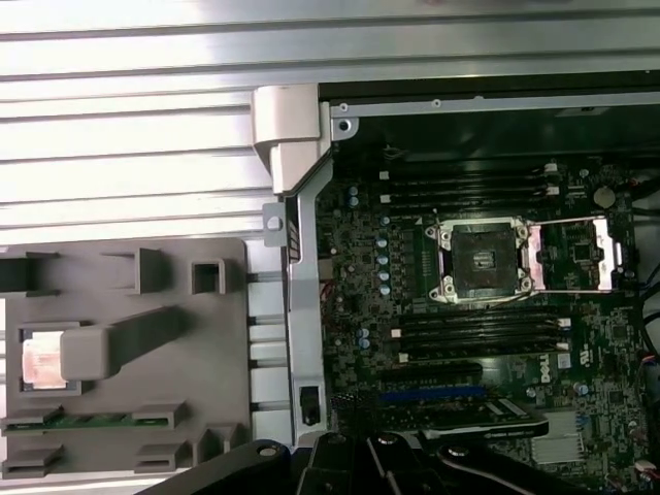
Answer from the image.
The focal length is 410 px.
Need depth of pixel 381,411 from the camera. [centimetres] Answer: About 33 centimetres.
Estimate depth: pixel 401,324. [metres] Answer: About 0.35 metres.
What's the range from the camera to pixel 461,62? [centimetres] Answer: About 39 centimetres.
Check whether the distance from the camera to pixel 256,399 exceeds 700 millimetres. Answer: No.
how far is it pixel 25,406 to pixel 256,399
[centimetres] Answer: About 21 centimetres.
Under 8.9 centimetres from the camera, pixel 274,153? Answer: No.
